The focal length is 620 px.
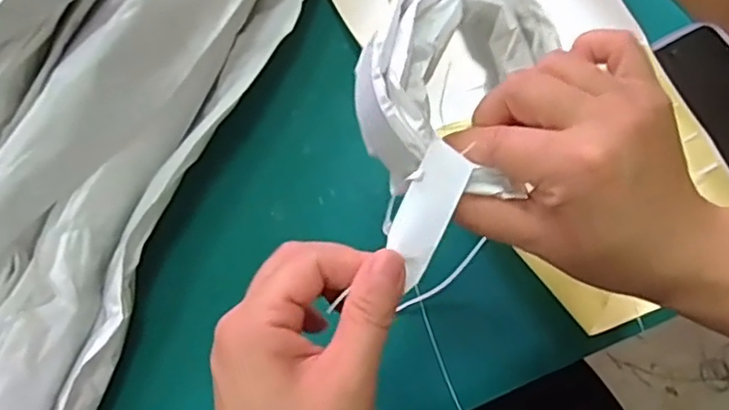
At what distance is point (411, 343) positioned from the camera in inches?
15.38

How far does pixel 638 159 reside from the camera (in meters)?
0.237

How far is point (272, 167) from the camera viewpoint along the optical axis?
1.416ft

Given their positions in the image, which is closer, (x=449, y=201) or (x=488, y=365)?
(x=449, y=201)

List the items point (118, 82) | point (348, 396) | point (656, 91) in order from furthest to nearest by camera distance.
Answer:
point (118, 82) → point (656, 91) → point (348, 396)

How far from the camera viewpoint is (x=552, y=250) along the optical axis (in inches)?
10.26

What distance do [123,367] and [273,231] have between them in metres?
0.124

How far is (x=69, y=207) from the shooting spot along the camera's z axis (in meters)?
0.371

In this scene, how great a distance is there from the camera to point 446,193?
0.257 meters

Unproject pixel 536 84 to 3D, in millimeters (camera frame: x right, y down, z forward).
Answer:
(69, -48, 250)

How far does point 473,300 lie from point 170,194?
7.97 inches

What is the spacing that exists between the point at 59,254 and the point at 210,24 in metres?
0.168

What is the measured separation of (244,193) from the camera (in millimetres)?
426

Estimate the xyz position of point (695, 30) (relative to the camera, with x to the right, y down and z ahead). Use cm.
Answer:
(24.0, -12.6, 45.3)

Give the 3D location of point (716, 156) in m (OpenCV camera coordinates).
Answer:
(0.225, -0.031, 0.398)

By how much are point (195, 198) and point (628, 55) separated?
0.283 m

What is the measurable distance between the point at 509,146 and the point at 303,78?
0.234 meters

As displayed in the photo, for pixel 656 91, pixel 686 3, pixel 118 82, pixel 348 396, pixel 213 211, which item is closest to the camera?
pixel 348 396

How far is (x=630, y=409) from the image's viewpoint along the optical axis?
108.4 centimetres

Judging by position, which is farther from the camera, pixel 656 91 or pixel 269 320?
pixel 656 91

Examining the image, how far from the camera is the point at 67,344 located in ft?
1.190

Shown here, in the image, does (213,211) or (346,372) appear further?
(213,211)

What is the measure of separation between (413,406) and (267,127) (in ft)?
0.695
